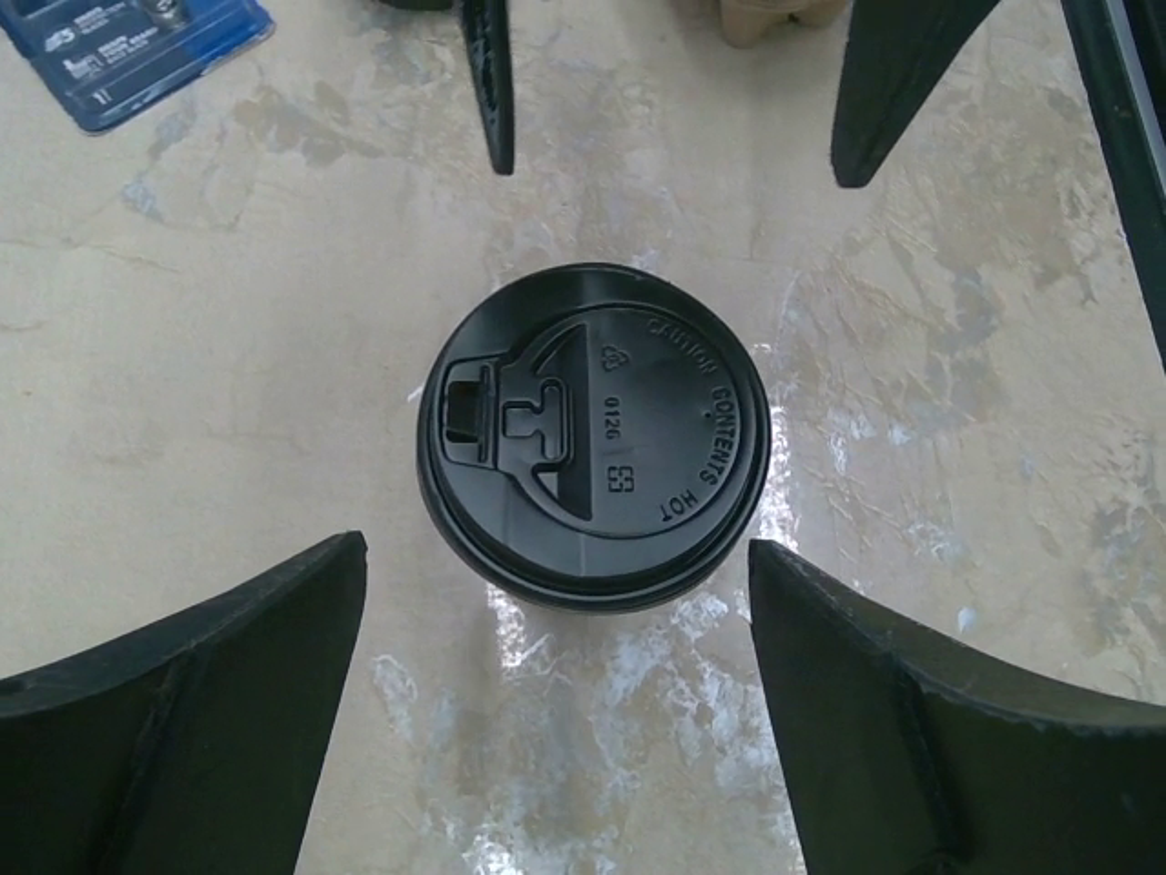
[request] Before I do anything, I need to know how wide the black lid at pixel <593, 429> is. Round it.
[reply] 8 centimetres.
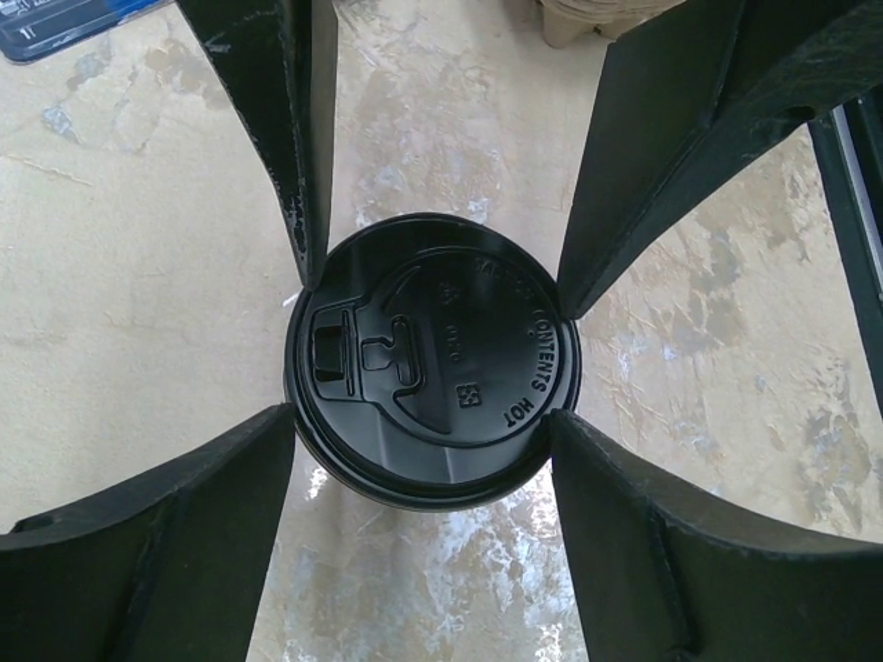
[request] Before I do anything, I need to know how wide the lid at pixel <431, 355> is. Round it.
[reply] 8 centimetres.
